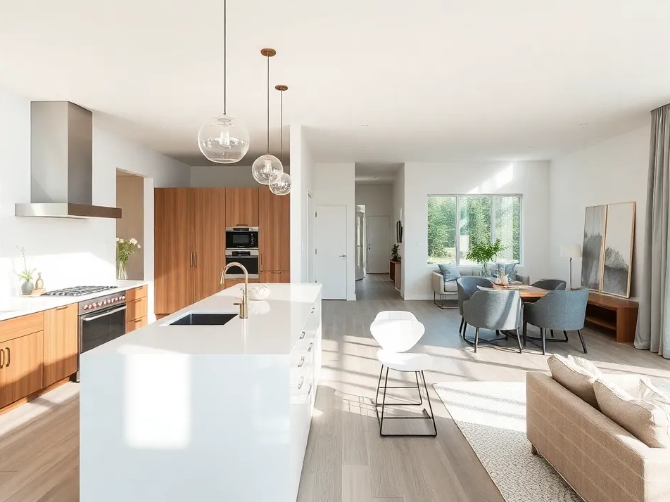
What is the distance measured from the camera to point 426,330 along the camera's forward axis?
6994 millimetres

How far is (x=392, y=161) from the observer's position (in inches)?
375

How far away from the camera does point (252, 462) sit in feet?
6.84

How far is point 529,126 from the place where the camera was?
6.42 m

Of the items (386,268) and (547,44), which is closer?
(547,44)

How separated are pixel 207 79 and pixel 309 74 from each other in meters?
0.94

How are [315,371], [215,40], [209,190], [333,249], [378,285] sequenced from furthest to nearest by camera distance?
[378,285]
[333,249]
[209,190]
[315,371]
[215,40]

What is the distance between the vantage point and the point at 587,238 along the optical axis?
806 cm

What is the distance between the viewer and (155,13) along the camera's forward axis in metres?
2.96

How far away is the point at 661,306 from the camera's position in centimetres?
553

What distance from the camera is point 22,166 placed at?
4496mm

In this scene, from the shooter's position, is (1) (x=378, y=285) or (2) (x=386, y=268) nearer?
(1) (x=378, y=285)

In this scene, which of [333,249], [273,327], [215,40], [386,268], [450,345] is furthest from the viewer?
[386,268]

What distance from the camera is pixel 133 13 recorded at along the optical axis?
295 centimetres

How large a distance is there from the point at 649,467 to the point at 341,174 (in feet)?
27.0

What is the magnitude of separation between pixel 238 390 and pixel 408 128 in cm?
514

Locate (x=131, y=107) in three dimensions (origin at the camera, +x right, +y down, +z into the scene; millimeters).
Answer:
(-2222, -1568, 5057)

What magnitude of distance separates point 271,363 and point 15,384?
2.71m

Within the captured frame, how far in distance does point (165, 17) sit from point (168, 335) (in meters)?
2.06

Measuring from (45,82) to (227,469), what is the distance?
3866 millimetres

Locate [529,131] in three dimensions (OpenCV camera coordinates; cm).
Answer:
(275, -169, 678)

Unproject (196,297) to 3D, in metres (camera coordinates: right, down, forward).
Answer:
(-2.27, 0.75, 7.65)

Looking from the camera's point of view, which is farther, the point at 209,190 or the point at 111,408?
the point at 209,190
